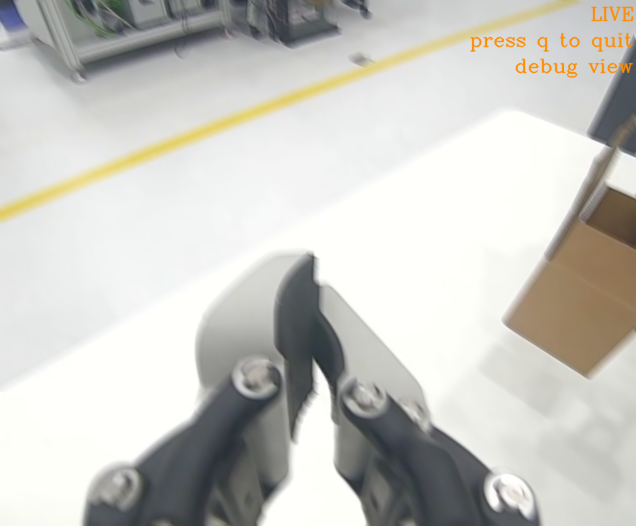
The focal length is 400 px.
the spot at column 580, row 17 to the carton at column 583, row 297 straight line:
4.28 m.
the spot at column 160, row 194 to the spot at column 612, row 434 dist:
1.71 m.
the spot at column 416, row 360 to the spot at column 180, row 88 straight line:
2.50 m.
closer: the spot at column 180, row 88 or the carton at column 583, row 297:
The carton at column 583, row 297.
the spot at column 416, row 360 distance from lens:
0.42 m.
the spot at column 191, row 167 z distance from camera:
1.85 m.
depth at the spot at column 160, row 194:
1.71 m.
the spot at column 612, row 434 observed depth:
0.36 m.
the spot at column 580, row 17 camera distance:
3.43 m.
